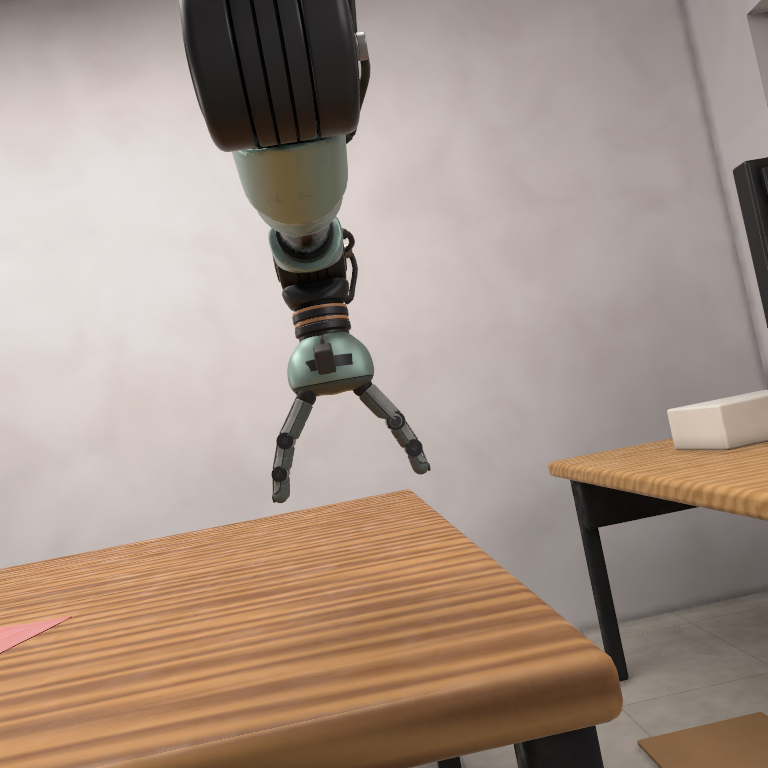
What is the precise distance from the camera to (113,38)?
265.8 cm

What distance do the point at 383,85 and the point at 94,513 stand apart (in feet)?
6.751

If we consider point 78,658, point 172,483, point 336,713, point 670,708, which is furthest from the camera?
point 172,483

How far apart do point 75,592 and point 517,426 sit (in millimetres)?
1858

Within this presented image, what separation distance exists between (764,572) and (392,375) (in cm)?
170.7

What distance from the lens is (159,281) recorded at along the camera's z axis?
2600 millimetres

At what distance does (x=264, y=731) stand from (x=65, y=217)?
2599 mm

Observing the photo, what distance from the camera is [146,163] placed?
2.630 meters

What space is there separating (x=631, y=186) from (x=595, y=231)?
25.1 centimetres

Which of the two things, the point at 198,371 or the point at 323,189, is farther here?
the point at 198,371

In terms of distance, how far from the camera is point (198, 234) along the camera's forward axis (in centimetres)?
262.3

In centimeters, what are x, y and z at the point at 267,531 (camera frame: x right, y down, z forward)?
(-26.2, 33.1, 148.1)

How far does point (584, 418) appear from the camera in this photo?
8.761ft

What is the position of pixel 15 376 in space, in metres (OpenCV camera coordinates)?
(-1.418, -0.029, 2.538)

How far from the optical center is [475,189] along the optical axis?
271.0 centimetres

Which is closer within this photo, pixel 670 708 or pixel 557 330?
pixel 670 708

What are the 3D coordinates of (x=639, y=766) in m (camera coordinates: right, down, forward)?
(0.633, 0.948, 1.634)

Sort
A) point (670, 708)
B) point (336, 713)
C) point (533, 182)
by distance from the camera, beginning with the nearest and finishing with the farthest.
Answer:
point (336, 713), point (670, 708), point (533, 182)

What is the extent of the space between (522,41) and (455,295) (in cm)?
112.3

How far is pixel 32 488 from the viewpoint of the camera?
251.2cm

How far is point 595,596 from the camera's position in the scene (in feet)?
7.027

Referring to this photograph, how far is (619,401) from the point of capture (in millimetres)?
2685

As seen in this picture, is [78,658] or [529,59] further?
[529,59]
